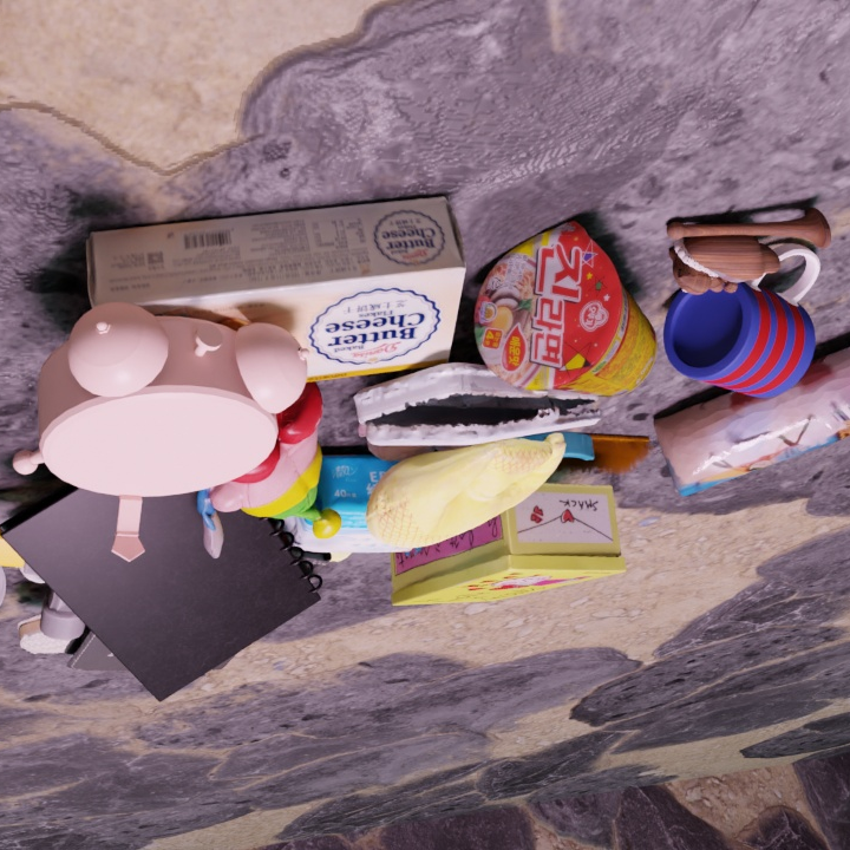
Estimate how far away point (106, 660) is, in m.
0.936
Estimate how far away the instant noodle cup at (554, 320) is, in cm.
71.3
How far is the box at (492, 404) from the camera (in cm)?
76.4
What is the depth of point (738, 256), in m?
0.686
